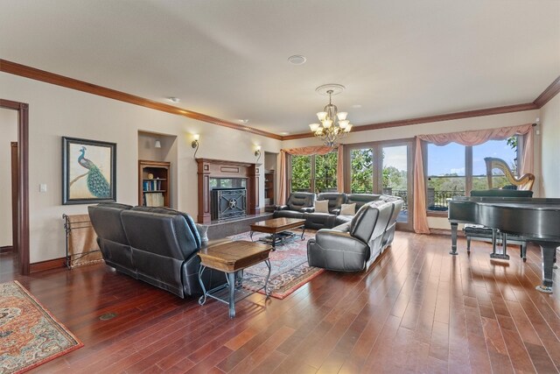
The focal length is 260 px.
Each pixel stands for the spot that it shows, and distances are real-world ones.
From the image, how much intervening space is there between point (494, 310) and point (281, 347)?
7.13ft

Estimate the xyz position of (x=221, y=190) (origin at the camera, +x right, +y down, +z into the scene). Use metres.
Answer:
(-1.48, 0.09, 6.73)

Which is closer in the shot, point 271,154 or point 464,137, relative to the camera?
point 464,137

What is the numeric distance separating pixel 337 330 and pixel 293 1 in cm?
289

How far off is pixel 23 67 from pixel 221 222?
420cm

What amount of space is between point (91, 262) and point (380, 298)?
438 cm

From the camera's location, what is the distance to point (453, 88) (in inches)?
179

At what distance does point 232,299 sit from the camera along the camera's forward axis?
8.22 ft

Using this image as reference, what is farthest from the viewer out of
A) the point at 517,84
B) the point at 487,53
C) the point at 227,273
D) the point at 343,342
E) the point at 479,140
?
the point at 479,140

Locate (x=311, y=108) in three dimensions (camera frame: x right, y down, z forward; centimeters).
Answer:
(67, -170, 572)

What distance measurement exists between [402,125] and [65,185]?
23.9 feet

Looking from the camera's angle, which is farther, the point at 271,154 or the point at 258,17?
the point at 271,154

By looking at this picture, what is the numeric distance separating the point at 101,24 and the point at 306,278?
3.66 metres

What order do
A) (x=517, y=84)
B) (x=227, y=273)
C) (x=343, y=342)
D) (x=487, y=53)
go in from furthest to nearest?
(x=517, y=84) > (x=487, y=53) > (x=227, y=273) > (x=343, y=342)

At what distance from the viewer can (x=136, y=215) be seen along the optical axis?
2.91 meters

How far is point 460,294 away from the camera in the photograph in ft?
9.77

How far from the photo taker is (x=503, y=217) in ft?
10.1

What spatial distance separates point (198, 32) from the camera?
9.36 feet

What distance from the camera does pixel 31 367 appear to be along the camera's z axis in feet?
5.94

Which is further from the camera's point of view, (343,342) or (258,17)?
(258,17)

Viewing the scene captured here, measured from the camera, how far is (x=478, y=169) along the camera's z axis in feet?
20.2

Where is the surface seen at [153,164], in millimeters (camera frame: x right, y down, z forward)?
(-2674, -481, 5602)

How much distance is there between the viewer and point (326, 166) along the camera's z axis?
8406 mm
